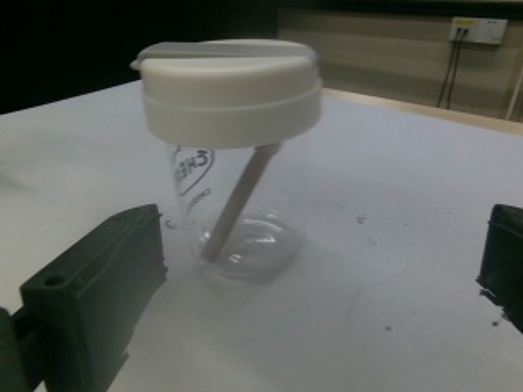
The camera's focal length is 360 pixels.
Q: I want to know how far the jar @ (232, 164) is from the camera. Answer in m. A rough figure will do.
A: 0.15 m
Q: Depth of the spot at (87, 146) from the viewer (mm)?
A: 374 mm
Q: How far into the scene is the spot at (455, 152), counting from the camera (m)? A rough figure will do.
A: 0.32 m
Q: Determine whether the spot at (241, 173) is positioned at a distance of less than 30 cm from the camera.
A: yep
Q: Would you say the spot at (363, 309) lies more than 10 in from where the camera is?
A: nope
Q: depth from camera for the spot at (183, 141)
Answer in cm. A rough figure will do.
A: 14 cm
